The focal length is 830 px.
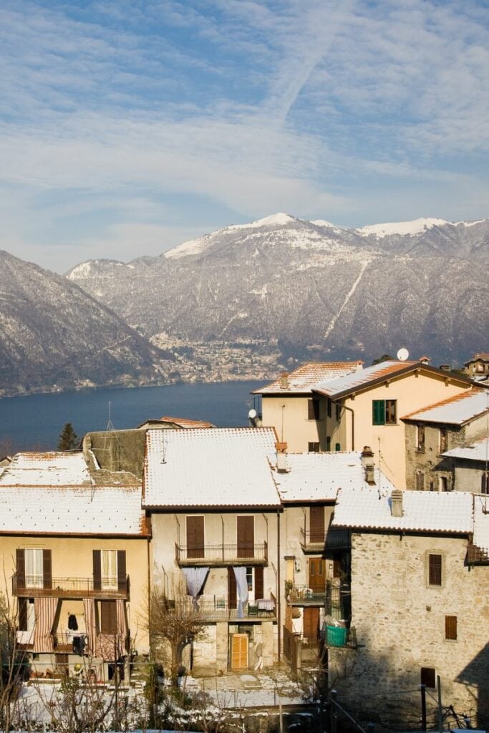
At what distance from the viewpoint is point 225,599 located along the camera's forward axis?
34969 millimetres

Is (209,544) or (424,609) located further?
(209,544)

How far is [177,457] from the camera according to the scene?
38062 mm

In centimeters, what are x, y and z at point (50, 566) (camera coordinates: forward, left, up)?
(3475, 811, -836)

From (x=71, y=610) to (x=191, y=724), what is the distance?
29.5 ft

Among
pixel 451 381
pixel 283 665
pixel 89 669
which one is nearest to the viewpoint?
pixel 89 669

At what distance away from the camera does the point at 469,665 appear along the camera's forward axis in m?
28.7

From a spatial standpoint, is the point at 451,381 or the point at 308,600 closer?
the point at 308,600

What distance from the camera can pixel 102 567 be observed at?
34.7m

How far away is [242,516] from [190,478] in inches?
119

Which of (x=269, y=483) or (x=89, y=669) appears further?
(x=269, y=483)

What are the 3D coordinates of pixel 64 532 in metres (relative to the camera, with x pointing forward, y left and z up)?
(34.44, 7.47, -6.89)

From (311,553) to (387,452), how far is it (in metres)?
11.7

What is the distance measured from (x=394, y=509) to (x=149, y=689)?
35.8 feet

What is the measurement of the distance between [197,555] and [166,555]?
1283mm

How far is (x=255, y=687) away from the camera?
106ft

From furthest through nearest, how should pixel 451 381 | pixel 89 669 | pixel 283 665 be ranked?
pixel 451 381, pixel 283 665, pixel 89 669

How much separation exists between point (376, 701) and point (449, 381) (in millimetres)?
22433

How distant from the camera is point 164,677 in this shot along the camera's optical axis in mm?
33156

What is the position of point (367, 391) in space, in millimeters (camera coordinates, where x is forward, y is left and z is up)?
(46000, -6813, -1406)

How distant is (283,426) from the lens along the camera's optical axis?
2090 inches

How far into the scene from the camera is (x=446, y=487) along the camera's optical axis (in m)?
40.6

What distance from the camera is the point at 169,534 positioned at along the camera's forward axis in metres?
34.8
